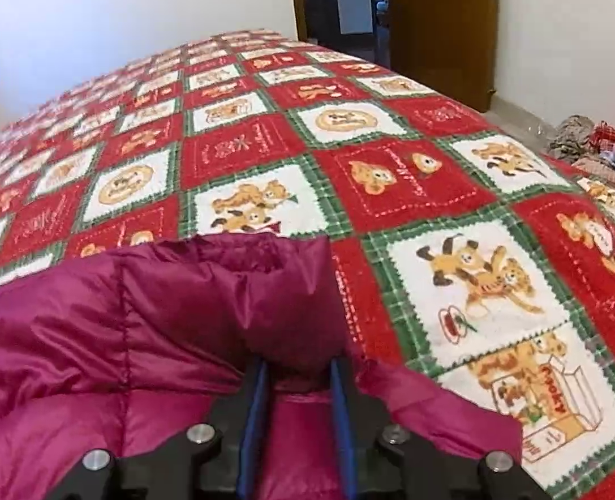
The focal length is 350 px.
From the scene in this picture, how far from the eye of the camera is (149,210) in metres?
0.226

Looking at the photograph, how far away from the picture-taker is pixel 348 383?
9.4 cm

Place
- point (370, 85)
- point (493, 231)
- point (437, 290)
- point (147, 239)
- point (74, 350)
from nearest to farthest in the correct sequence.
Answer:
point (74, 350), point (437, 290), point (493, 231), point (147, 239), point (370, 85)

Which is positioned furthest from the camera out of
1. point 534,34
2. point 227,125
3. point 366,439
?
point 534,34

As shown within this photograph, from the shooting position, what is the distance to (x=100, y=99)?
588 mm

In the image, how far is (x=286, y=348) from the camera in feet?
0.346

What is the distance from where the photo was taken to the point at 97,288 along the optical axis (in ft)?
0.364

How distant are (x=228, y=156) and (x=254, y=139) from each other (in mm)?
32

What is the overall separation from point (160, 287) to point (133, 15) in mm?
2128

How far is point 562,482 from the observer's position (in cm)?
7.6

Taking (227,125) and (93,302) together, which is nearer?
(93,302)

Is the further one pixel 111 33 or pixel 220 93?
pixel 111 33

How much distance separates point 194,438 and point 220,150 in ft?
0.812

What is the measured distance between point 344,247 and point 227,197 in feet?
0.296

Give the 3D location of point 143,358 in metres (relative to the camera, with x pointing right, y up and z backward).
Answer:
(-0.057, -0.037, -0.107)

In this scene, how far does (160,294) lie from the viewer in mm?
110

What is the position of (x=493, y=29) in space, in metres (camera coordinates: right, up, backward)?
(1.044, 1.270, -1.457)

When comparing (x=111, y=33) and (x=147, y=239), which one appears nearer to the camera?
(x=147, y=239)

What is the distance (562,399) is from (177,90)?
1.858ft

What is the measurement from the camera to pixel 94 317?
10.6 cm

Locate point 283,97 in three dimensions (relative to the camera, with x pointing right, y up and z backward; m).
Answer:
(-0.025, 0.170, -0.358)

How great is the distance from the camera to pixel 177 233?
20.1 centimetres

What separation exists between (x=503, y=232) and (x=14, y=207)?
17.75 inches
